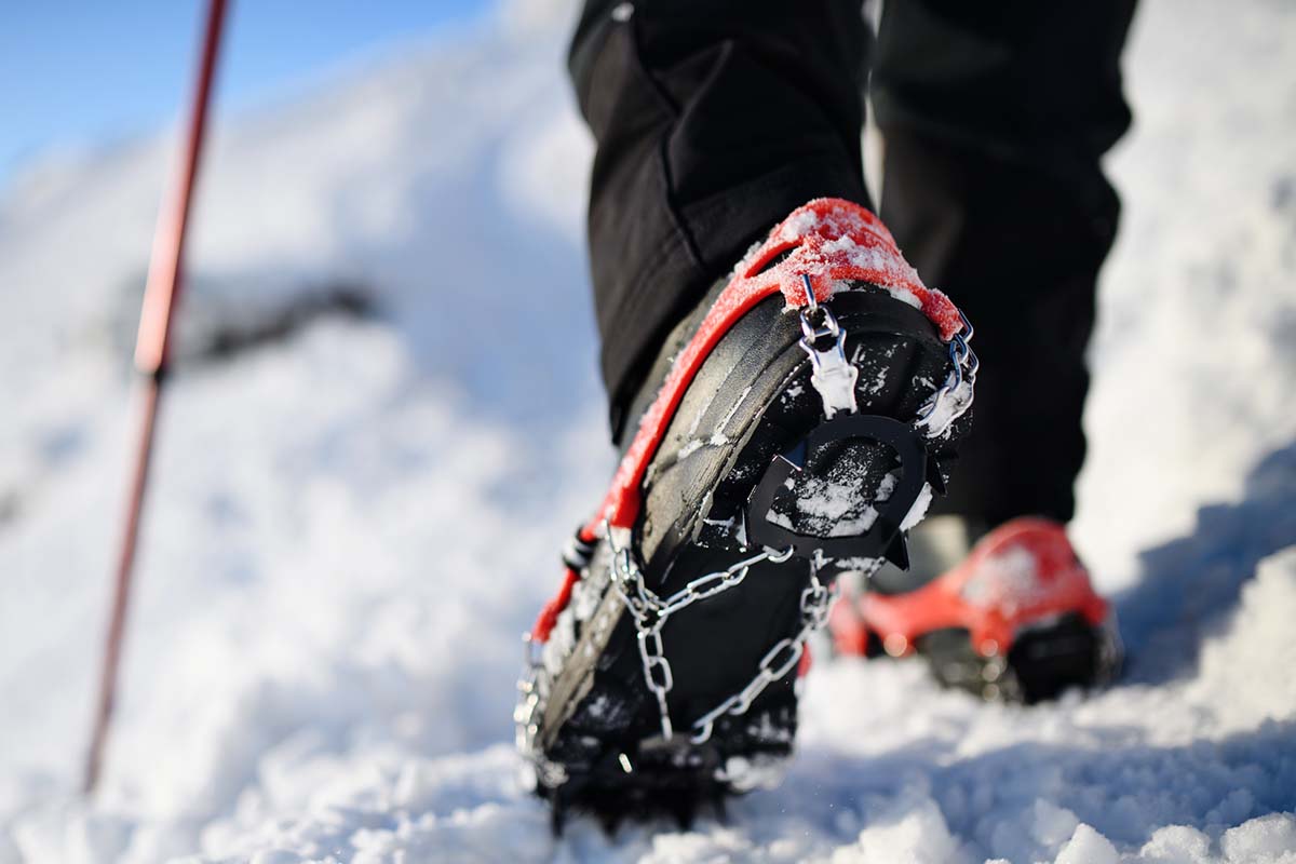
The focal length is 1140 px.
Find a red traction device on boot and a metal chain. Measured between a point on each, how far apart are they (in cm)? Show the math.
Red traction device on boot: pixel (759, 277), depth ≈ 38.4 cm
Metal chain: pixel (661, 612), depth ≈ 42.8 cm
Offset across the image ≈ 12.5 cm
Depth offset = 42.8 − 38.4 = 4.4 cm
Straight-line distance = √(offset across the image² + depth offset²) = √(12.5² + 4.4²) = 13.3 cm
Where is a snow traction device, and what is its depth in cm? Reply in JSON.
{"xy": [743, 520], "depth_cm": 39.0}
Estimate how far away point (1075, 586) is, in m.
0.563
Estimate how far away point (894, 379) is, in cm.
36.4
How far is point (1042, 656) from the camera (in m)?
0.568
